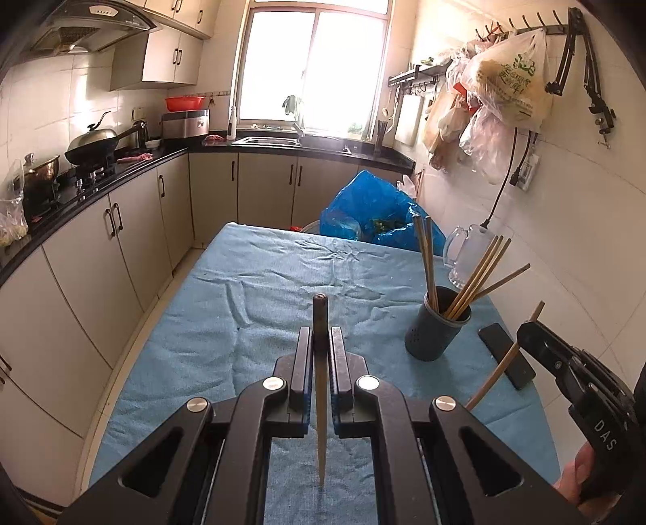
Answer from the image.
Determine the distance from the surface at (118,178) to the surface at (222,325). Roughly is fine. 38 in
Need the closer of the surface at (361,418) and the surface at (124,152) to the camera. the surface at (361,418)
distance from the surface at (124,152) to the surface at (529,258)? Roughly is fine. 83 in
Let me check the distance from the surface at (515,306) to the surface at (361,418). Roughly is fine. 29 in
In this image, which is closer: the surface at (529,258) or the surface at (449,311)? the surface at (449,311)
